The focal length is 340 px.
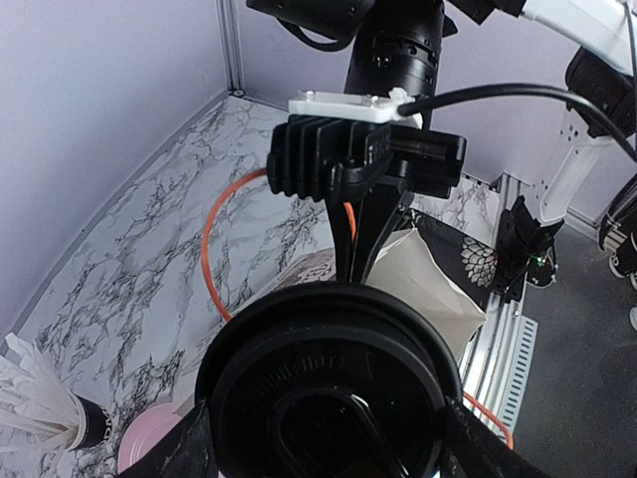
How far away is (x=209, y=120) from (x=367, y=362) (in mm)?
777

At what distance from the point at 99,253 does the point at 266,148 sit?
40.0cm

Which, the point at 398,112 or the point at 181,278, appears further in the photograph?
the point at 181,278

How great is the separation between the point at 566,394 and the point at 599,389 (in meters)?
0.091

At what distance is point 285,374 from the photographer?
0.280 feet

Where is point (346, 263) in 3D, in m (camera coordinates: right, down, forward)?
(0.013, 0.010, 0.193)

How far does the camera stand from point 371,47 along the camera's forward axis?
0.572 ft

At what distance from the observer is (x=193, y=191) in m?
0.615

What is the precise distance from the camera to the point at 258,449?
0.085 metres

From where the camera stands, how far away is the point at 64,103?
41.8 centimetres

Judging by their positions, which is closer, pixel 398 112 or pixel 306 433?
pixel 306 433

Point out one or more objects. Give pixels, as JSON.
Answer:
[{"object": "orange handle", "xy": [206, 239]}]

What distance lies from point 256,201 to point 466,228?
39.7cm

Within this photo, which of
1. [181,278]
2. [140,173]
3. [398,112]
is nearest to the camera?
[398,112]

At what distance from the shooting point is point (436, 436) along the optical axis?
73mm

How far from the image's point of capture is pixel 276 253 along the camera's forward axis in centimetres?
55.2

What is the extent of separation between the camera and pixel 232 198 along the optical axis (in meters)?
0.607

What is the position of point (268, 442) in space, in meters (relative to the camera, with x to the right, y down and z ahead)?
(-0.016, 0.057, 0.086)
